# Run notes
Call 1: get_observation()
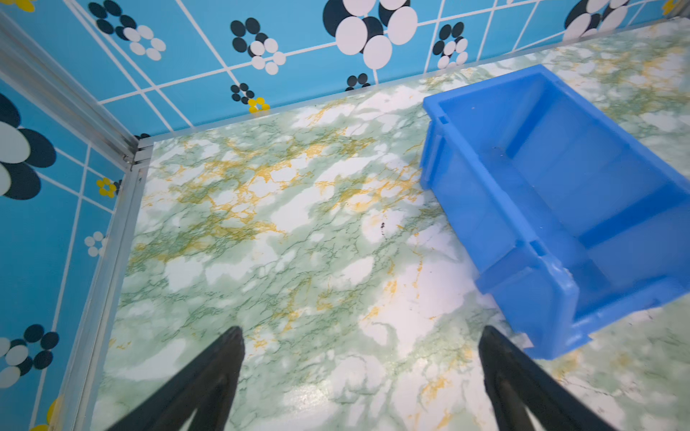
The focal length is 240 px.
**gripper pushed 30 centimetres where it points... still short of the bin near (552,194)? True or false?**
False

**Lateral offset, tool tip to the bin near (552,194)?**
Right by 25 centimetres

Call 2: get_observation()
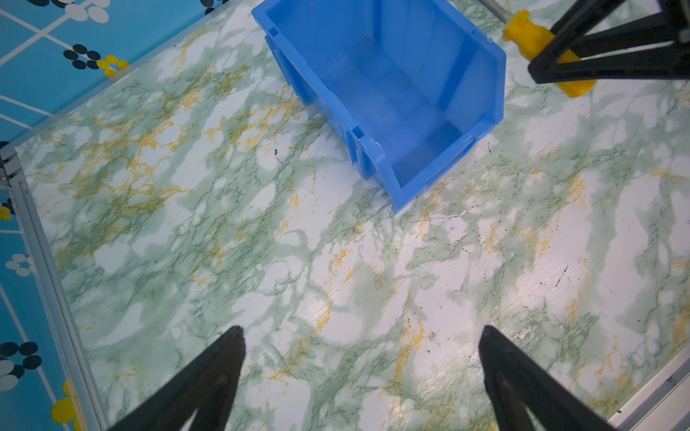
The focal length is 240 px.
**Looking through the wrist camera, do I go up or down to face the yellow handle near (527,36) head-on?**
Up

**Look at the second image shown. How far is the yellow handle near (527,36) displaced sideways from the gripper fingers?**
Right by 11 centimetres

